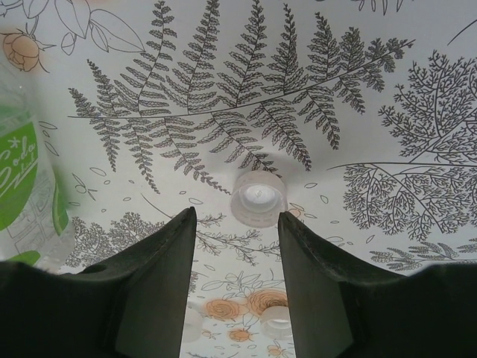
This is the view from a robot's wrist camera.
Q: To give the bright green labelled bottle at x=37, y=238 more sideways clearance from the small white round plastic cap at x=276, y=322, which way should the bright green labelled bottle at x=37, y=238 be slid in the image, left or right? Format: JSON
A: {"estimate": "left"}
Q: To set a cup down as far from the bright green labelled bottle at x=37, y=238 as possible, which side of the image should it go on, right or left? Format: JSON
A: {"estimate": "right"}
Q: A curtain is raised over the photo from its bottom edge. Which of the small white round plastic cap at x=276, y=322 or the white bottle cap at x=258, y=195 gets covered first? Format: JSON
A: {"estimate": "the small white round plastic cap"}
